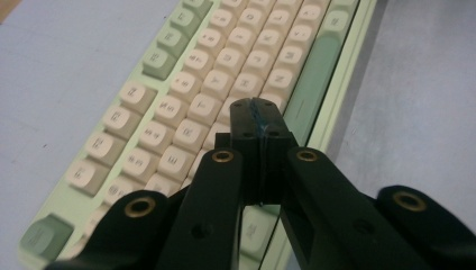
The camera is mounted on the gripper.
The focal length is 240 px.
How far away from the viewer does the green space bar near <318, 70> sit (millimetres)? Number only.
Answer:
149
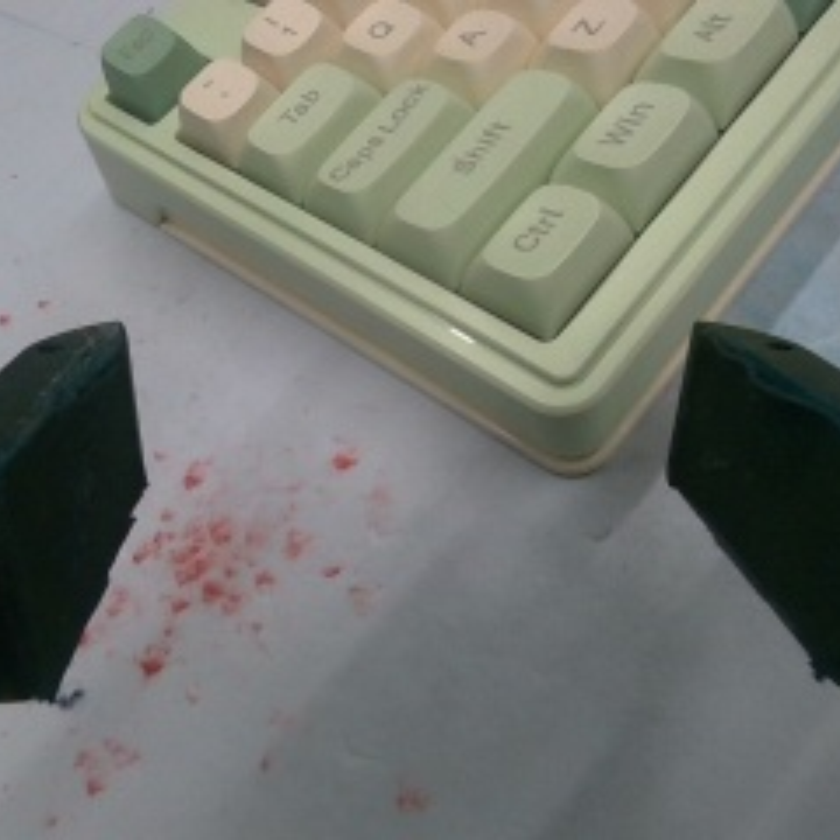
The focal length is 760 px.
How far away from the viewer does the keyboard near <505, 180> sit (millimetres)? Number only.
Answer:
122
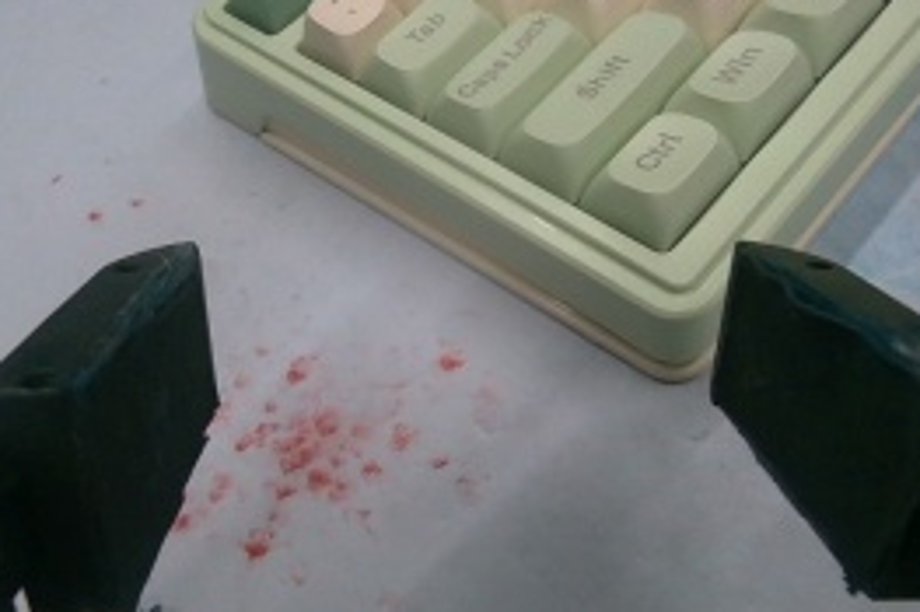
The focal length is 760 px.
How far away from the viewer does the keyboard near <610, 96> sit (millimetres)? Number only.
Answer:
134
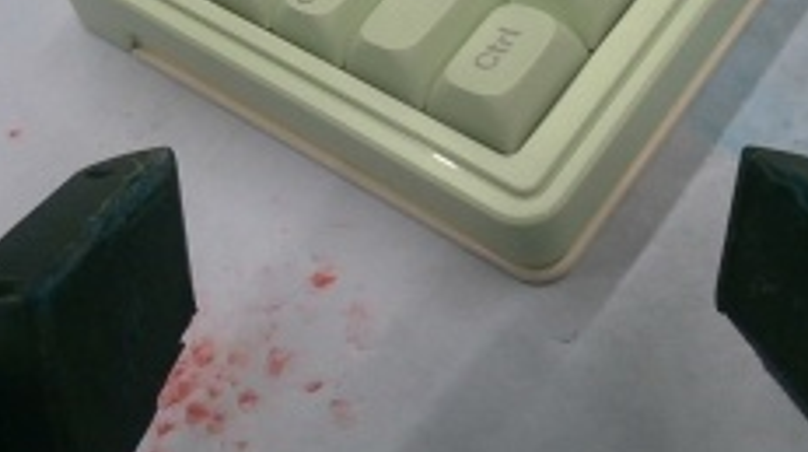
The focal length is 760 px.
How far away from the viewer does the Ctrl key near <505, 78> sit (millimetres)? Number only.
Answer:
117
